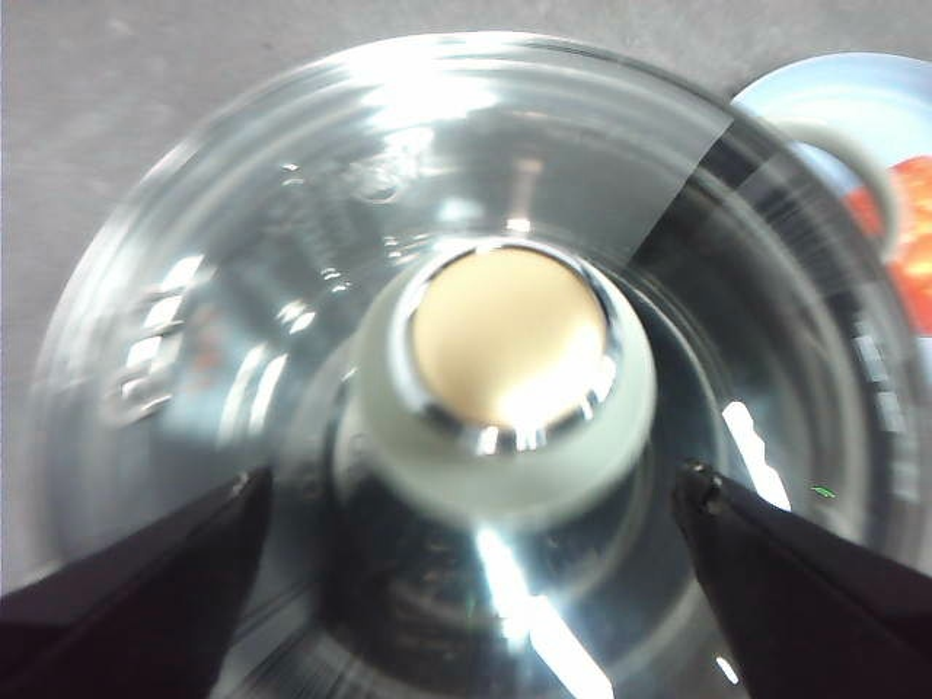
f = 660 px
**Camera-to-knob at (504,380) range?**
12.7 centimetres.

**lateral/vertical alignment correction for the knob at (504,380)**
0.5 centimetres to the right, 2.2 centimetres up.

